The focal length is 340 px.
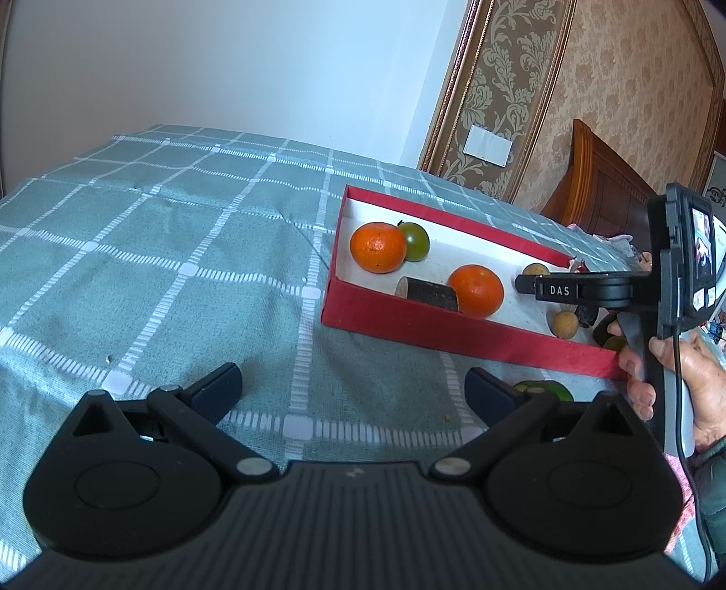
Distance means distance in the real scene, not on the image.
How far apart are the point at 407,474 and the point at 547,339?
188mm

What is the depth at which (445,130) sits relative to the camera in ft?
2.700

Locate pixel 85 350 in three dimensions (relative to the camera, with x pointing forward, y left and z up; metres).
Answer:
(0.134, 0.141, -0.033)

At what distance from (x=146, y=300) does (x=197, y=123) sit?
2.457 feet

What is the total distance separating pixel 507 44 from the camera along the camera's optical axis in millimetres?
710

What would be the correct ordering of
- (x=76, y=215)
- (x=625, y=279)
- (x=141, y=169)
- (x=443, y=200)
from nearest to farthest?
(x=625, y=279) → (x=76, y=215) → (x=141, y=169) → (x=443, y=200)

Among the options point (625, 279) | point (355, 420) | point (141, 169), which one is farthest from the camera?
point (141, 169)

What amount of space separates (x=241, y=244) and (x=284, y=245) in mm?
36

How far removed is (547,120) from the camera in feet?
3.136

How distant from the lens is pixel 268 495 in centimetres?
5.1

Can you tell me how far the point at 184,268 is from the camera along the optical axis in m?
0.214

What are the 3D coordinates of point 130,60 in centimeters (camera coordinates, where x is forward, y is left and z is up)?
(55.6, 55.3, 56.2)

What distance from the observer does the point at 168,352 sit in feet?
0.506

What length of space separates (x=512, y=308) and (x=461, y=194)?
0.393m

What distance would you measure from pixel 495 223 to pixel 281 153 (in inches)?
14.80

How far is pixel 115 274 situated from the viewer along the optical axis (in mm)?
187

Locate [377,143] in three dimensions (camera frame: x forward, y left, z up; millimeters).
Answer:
(894, -68, 404)

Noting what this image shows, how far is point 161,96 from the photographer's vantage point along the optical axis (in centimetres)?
65.1

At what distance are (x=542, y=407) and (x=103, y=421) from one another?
4.96 inches

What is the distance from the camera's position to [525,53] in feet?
2.420

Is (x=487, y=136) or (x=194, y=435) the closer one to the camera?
(x=194, y=435)

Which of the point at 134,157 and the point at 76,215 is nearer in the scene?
the point at 76,215

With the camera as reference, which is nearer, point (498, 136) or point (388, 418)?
point (388, 418)
